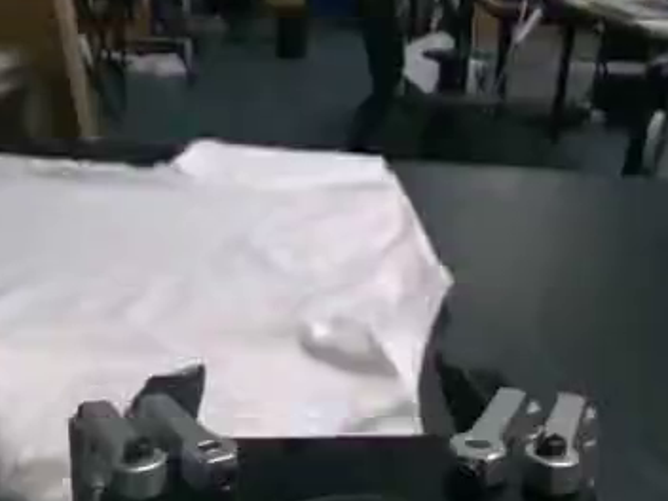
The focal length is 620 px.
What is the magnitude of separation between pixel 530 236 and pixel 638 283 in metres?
0.079

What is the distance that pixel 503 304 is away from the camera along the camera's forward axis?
37.2 centimetres

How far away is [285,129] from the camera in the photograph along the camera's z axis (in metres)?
3.324

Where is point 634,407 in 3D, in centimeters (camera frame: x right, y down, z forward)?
(14.1, 7.3, 30.0)

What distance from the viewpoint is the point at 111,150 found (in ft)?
2.001

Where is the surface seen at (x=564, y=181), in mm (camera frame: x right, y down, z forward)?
(196, -59, 538)

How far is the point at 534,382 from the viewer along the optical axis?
31.3cm

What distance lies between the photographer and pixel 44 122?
1278 millimetres

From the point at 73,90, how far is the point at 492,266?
0.979 metres

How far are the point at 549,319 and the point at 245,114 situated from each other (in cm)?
334.5

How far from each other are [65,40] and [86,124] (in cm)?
15.9

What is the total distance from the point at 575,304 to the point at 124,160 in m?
0.420

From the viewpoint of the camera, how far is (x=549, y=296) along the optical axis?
38.2 cm

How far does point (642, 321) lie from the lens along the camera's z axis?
362 millimetres

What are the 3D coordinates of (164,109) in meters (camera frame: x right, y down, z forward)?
(-1.012, -0.839, 3.590)

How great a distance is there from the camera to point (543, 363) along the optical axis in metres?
0.325

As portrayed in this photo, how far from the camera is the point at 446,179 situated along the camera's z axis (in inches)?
21.11
